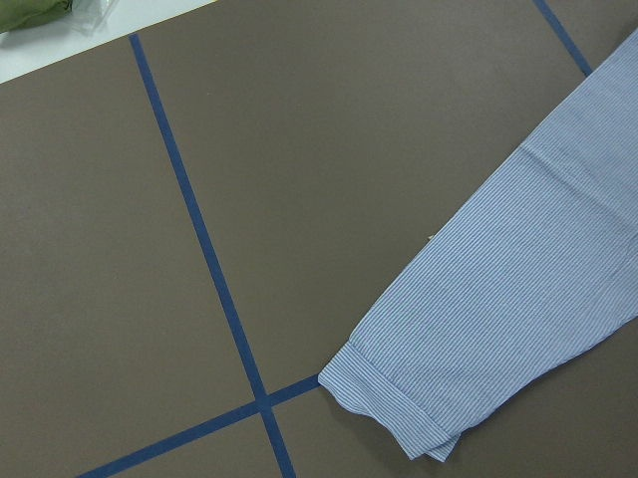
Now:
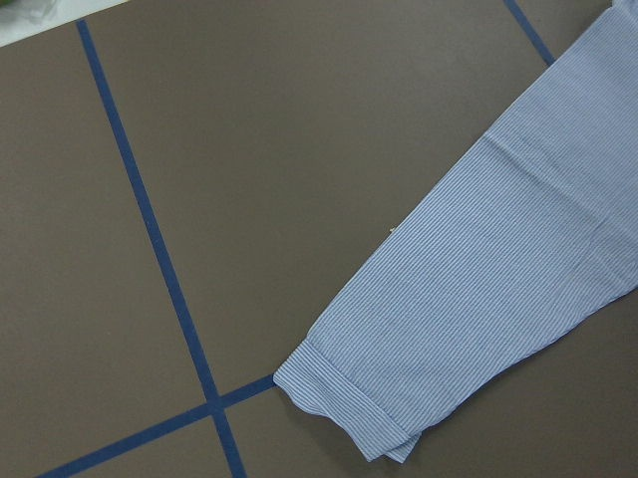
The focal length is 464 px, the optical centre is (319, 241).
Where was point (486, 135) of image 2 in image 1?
[524, 145]
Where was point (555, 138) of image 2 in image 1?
[593, 148]
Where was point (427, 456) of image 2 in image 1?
[465, 456]
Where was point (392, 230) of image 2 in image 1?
[430, 237]
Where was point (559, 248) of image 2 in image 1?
[596, 256]
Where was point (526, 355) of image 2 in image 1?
[563, 360]
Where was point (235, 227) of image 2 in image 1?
[280, 233]
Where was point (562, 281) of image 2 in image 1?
[599, 289]
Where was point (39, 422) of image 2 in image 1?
[98, 416]
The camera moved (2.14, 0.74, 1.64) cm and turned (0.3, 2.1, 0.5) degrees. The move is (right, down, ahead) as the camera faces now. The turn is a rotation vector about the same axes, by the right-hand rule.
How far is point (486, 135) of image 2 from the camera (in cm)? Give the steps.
Match in image 1: (524, 145)
Lens distortion: small
Corrected for the turn = (524, 145) rotated by (-0.3, -2.1, -0.5) degrees = (503, 147)
Shift in x = 503 - 486 = 17 px
Pixels from centre = 503 - 319 = 184 px
Depth = (focal length · move right - pixels from centre · move ahead) / shift = (464 · 2.14 - 184 · 1.64) / 17 = (992.96 - 301.76) / 17 = 691.2 / 17 = 40.7 cm
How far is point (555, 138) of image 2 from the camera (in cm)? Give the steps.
Match in image 1: (593, 148)
Lens distortion: small
Corrected for the turn = (593, 148) rotated by (-0.3, -2.1, -0.5) degrees = (569, 150)
Shift in x = 569 - 555 = 14 px
Pixels from centre = 569 - 319 = 250 px
Depth = (focal length · move right - pixels from centre · move ahead) / shift = (464 · 2.14 - 250 · 1.64) / 14 = (992.96 - 410) / 14 = 582.96 / 14 = 41.6 cm
